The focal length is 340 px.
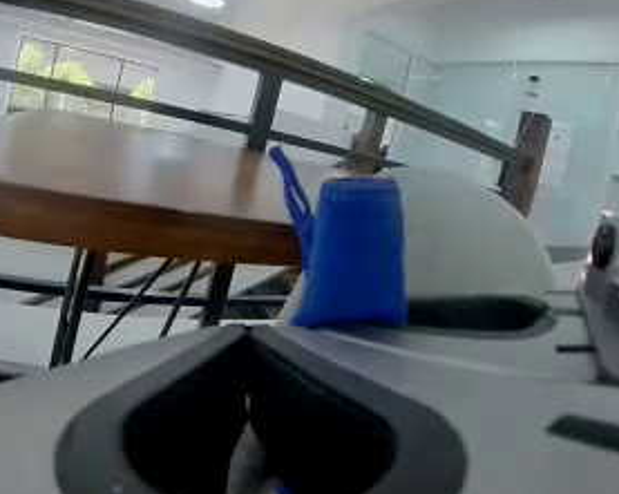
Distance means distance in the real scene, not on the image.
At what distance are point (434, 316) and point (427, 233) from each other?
0.279ft

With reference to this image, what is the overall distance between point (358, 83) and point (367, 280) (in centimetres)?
96.9

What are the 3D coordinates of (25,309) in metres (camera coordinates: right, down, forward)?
(-0.797, 0.229, 0.785)

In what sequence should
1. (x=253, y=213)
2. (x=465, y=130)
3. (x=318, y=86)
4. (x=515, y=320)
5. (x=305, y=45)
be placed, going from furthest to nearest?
(x=305, y=45) → (x=465, y=130) → (x=318, y=86) → (x=253, y=213) → (x=515, y=320)

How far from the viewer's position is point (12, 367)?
635mm

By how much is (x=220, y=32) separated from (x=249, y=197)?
66.3 centimetres

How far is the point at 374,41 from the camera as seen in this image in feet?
12.58

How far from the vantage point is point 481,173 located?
3.77 m

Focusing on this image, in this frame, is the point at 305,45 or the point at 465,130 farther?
the point at 305,45

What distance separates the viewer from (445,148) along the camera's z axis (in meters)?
4.14

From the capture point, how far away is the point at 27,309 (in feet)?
2.59

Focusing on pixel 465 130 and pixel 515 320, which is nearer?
pixel 515 320

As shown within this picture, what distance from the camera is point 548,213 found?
3.30 m

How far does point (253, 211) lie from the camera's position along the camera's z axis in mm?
211

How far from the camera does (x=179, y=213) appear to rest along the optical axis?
16.5cm

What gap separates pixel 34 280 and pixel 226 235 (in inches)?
34.44

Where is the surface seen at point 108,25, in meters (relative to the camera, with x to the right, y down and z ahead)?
(-0.437, -0.482, 0.552)

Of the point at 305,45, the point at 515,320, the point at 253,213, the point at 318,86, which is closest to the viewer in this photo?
the point at 515,320

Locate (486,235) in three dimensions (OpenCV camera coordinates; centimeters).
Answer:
(13.8, -0.4, 26.2)

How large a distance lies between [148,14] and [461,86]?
443.9cm

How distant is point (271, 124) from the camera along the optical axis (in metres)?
0.87

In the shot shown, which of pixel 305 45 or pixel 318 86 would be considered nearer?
pixel 318 86

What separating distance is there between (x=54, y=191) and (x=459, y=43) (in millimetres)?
4986
